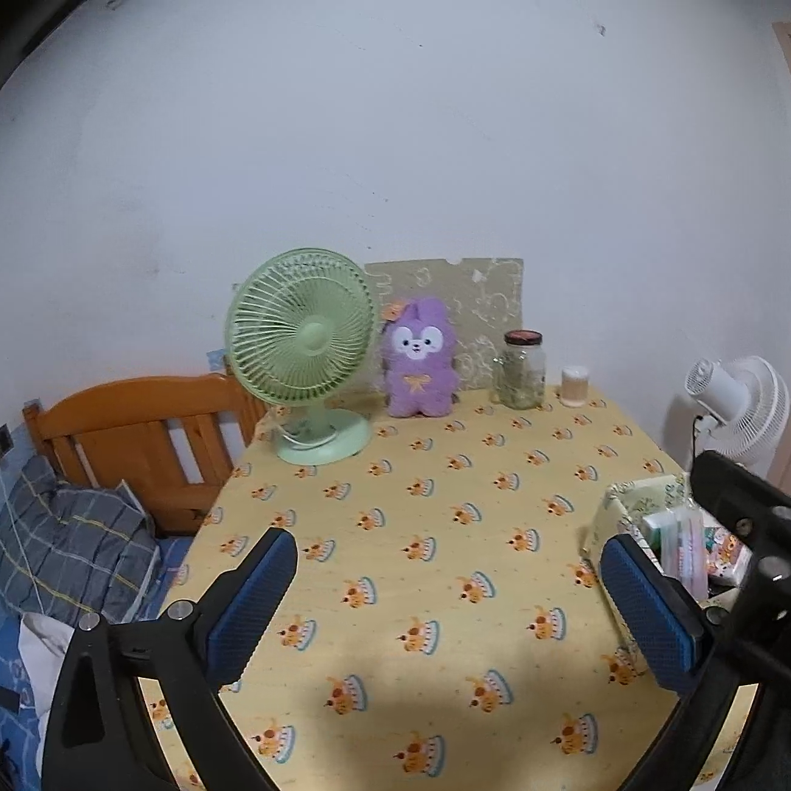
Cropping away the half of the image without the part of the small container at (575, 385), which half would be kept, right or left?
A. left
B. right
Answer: B
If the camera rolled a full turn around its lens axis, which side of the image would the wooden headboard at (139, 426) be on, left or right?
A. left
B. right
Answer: A
